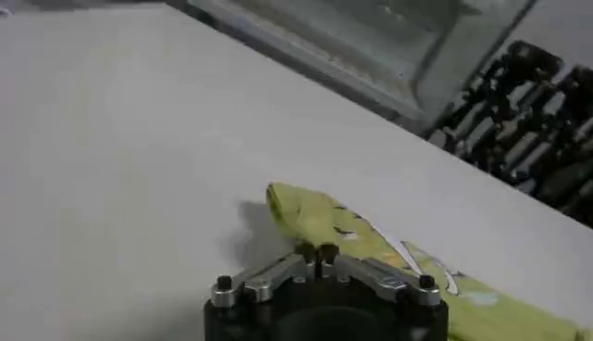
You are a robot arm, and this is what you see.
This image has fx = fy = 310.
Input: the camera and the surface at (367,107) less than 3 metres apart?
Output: yes
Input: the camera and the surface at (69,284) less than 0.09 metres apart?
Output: no
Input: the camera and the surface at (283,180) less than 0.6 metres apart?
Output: yes
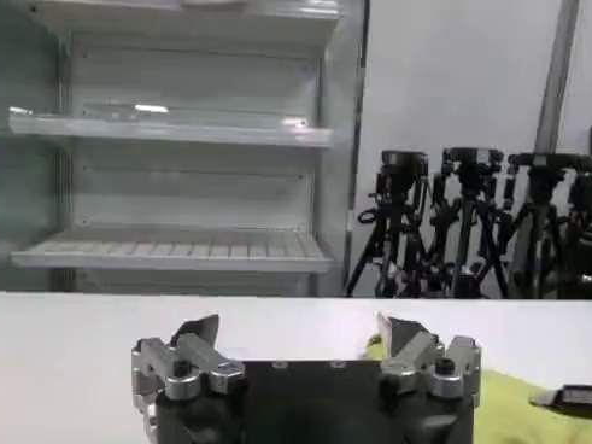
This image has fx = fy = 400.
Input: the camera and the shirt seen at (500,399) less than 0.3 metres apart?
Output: no
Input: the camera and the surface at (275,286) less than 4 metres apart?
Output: yes
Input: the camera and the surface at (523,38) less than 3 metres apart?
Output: yes
